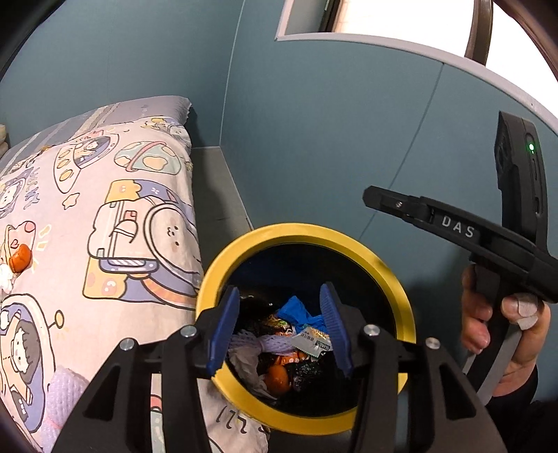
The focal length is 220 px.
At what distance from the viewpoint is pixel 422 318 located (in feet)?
0.944

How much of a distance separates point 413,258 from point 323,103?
1.309ft

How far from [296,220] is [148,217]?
17.59 inches

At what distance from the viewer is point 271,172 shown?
77.1 centimetres

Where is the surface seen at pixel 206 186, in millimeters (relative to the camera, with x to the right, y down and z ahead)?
(-440, -305, 1226)

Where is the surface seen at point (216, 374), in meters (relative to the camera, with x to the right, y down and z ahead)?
(-0.055, 0.121, 0.154)

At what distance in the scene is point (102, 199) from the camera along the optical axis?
28.2cm

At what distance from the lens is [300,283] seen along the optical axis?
372 millimetres

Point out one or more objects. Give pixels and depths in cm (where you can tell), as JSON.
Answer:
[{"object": "blue wrapper", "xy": [296, 310], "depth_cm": 38.6}, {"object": "orange peel", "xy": [21, 258]}, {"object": "pale foam net", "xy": [66, 394]}]

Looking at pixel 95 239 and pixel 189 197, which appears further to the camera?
pixel 189 197

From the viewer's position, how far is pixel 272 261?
31.5cm

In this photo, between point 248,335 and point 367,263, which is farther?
point 248,335

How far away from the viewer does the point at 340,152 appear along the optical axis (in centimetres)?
43.0

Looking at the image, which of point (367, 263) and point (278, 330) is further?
point (278, 330)

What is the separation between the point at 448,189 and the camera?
229 millimetres

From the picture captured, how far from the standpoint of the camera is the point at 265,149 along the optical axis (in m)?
0.799

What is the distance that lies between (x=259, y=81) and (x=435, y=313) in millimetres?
994

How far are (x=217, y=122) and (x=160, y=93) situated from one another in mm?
522
